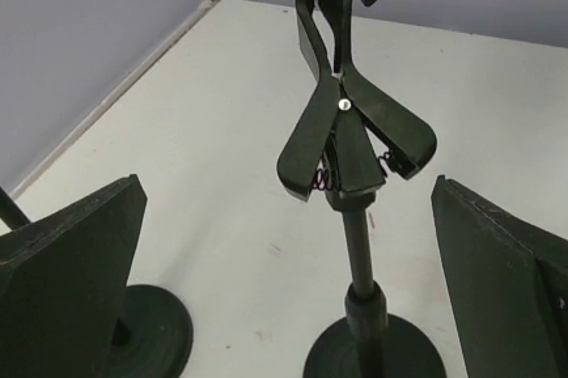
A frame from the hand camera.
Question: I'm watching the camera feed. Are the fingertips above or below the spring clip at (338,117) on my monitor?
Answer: below

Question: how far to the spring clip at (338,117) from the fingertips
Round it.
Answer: 3 centimetres

